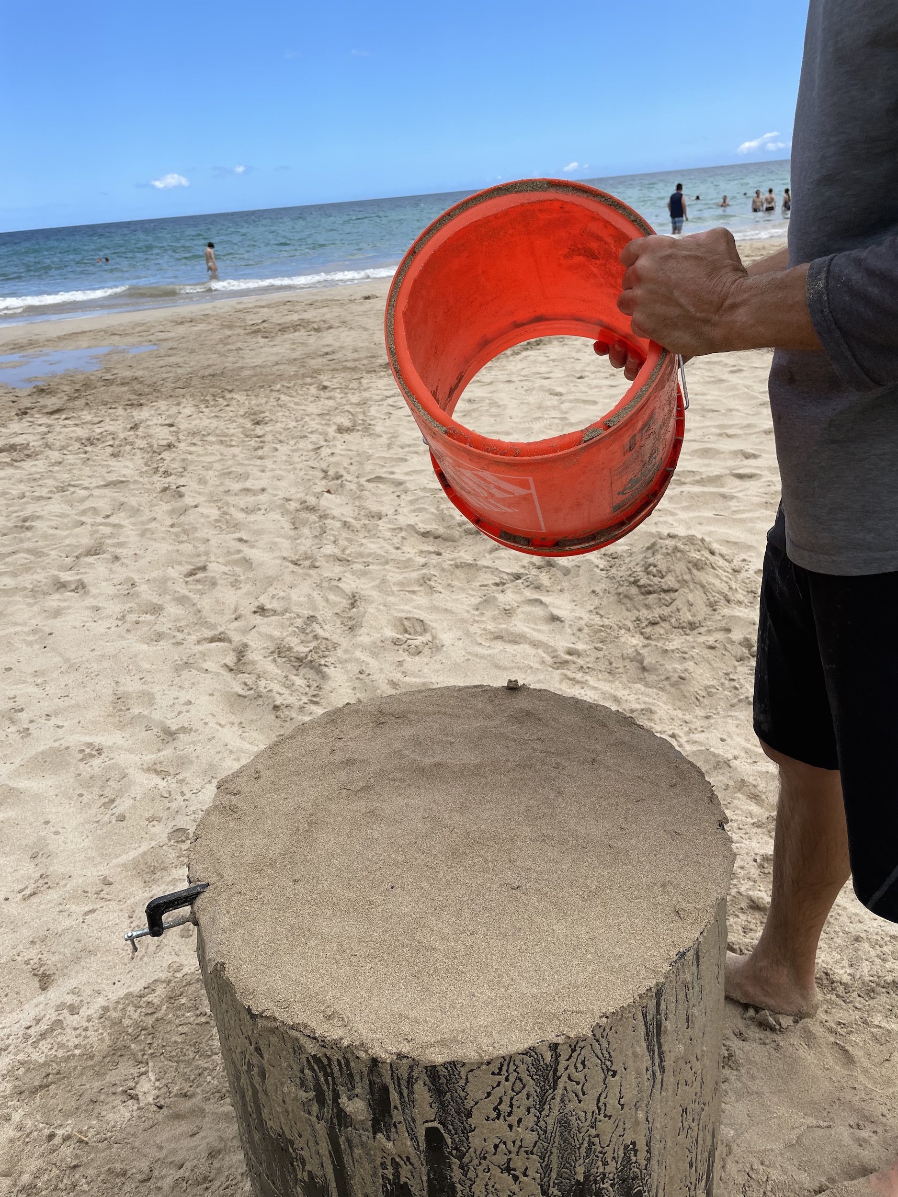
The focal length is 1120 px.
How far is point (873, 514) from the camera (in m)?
0.772
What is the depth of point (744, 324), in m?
0.756
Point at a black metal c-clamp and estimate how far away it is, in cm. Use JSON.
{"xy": [163, 910], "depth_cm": 79.8}
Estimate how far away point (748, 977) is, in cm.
104.5
